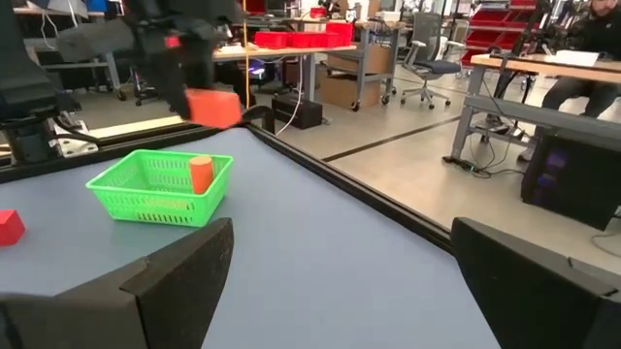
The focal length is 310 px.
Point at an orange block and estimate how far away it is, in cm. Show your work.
Position in the image: (214, 105)
Endpoints: (213, 90), (213, 127)
Size in pixels = 127 - 90 = 37 px
Actual size ~ 3.7 cm
Depth = focal length * actual size / size in pixels = 310 * 3.7 / 37 = 31.0 cm
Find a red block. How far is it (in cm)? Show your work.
Position in the image: (12, 226)
Endpoints: (12, 209), (12, 244)
Size in pixels = 244 - 209 = 35 px
Actual size ~ 3.9 cm
Depth = focal length * actual size / size in pixels = 310 * 3.9 / 35 = 34.5 cm
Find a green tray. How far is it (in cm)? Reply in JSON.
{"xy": [143, 192], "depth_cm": 36.4}
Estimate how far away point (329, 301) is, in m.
0.303
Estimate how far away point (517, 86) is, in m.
2.708
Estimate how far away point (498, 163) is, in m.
2.590
